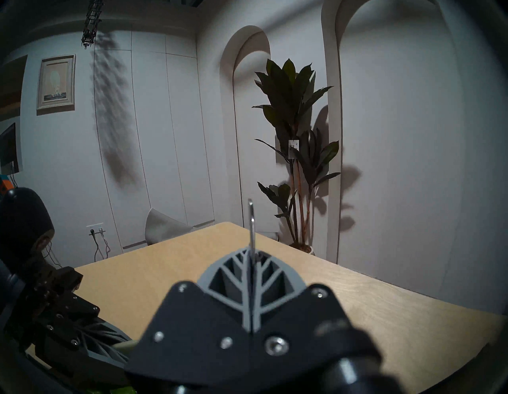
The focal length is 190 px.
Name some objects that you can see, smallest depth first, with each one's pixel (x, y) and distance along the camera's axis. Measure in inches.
1. green potted plant: [290, 94]; 44.9 in
2. white chair: [159, 227]; 85.8 in

